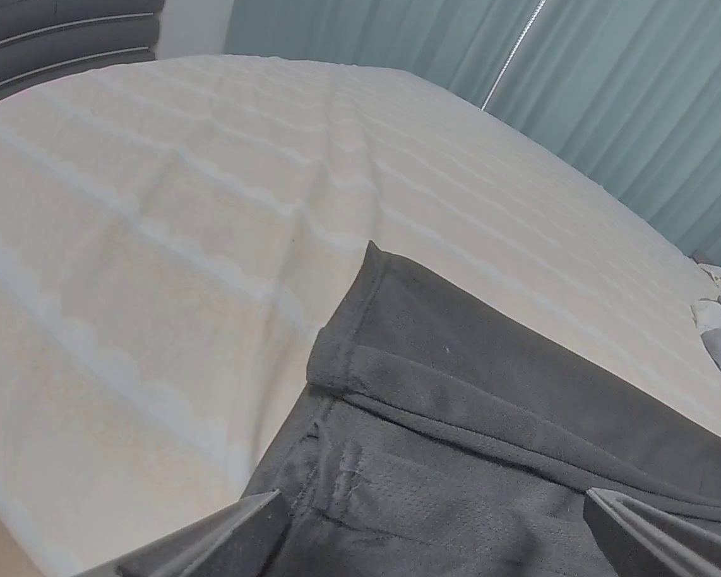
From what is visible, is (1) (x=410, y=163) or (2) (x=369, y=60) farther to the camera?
(2) (x=369, y=60)

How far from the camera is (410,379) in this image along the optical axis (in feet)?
0.472

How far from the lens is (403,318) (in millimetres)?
180

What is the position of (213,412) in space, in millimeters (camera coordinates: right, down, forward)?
(-62, 48, 126)

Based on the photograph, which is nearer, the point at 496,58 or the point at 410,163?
the point at 410,163

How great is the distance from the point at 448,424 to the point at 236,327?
0.362 feet

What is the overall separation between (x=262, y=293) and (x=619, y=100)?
5.690 ft

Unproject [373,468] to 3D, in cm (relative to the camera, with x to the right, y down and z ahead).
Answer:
(0.3, 7.0, 11.7)

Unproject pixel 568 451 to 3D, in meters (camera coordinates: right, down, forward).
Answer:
(0.107, 0.085, 0.135)

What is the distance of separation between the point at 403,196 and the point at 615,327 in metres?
0.259

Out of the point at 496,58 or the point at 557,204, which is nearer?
the point at 557,204

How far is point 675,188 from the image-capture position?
1.109 meters

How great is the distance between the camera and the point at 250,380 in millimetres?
140

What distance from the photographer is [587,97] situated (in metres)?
1.168

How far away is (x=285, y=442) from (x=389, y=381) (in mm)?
52

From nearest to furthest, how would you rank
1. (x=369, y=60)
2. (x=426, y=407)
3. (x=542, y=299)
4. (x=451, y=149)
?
(x=426, y=407), (x=542, y=299), (x=451, y=149), (x=369, y=60)

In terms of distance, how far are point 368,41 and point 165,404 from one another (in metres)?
2.010

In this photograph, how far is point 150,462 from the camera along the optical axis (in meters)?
0.105

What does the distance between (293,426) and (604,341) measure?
0.926 ft

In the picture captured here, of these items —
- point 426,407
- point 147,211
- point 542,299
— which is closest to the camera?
point 426,407

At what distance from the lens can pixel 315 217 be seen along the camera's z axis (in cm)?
24.3

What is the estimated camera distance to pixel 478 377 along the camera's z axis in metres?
0.164

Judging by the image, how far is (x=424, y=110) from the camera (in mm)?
695
